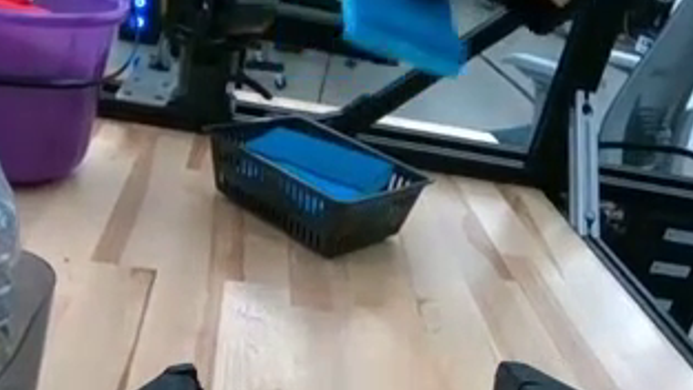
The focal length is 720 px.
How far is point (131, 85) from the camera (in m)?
0.75
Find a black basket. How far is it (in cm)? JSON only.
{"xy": [328, 224], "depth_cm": 50.6}
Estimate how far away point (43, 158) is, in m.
0.54
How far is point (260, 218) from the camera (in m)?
0.57
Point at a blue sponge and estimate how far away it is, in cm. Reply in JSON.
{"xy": [397, 18], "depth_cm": 39.1}
